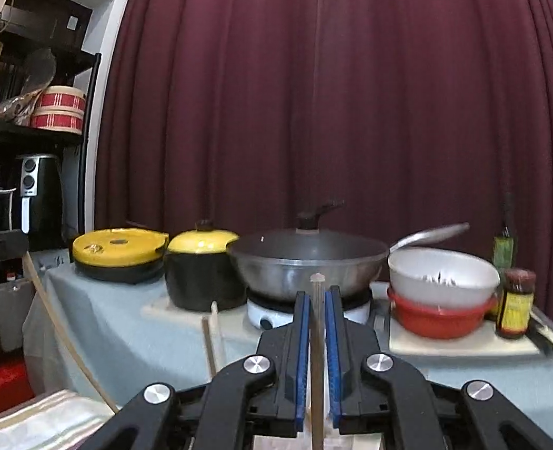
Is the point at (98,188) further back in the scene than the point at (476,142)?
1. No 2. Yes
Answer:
2.
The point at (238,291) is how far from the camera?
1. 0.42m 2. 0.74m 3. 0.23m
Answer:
2.
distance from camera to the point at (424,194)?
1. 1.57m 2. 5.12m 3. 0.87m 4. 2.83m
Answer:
3.
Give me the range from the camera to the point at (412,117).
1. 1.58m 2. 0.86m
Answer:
2.
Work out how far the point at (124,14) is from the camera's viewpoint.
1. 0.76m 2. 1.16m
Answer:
2.
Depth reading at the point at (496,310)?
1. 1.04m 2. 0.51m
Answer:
2.
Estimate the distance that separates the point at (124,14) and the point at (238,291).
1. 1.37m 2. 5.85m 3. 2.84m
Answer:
1.
